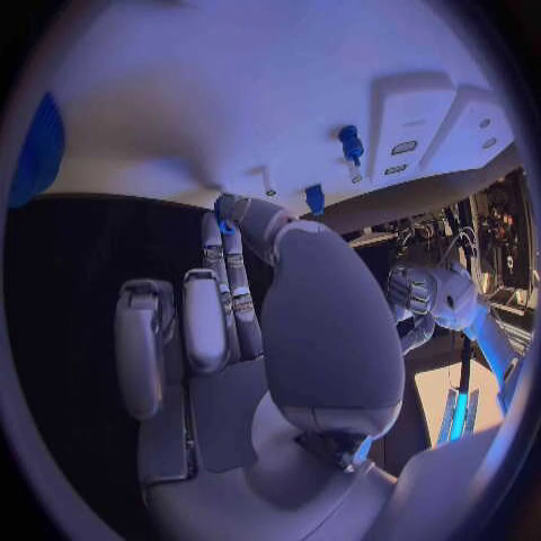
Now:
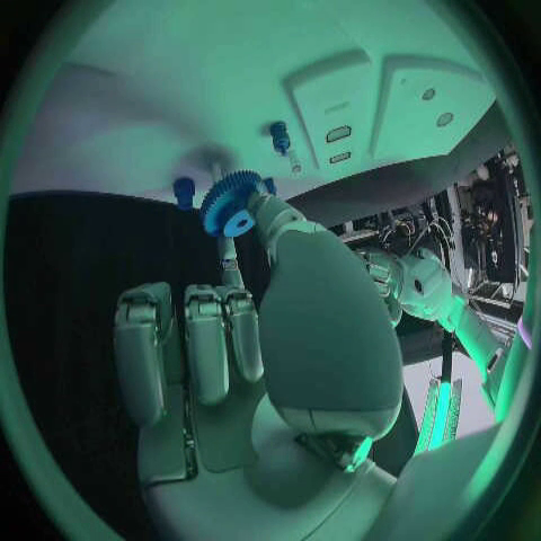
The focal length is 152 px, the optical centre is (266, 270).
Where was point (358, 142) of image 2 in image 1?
[416, 156]
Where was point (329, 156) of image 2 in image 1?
[387, 167]
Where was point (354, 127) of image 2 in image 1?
[419, 143]
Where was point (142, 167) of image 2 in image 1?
[178, 164]
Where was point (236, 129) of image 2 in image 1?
[306, 127]
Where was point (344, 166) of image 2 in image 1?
[395, 177]
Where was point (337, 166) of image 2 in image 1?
[389, 177]
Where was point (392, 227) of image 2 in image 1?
[412, 229]
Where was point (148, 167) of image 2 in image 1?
[185, 164]
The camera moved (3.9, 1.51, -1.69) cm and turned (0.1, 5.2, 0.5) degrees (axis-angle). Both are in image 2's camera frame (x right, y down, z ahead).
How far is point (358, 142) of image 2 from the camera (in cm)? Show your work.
In image 1: (416, 156)
Lens distortion: too large to triangulate
Depth by eye ≈ 11.3 cm
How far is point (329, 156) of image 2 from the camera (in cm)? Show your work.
In image 1: (387, 167)
Lens distortion: too large to triangulate
Depth by eye ≈ 13.2 cm
